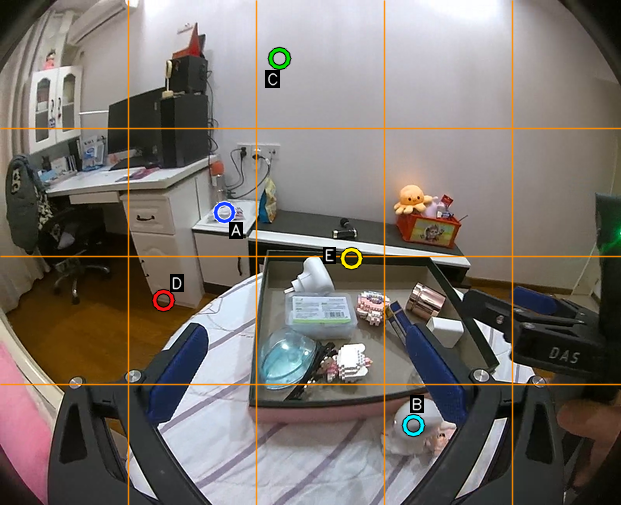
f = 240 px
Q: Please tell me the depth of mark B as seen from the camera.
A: 15.0 centimeters.
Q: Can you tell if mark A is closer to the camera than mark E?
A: No.
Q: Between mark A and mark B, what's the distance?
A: 123.9 centimeters.
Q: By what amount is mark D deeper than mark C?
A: 26.4 centimeters.
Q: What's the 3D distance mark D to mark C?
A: 149.8 centimeters.
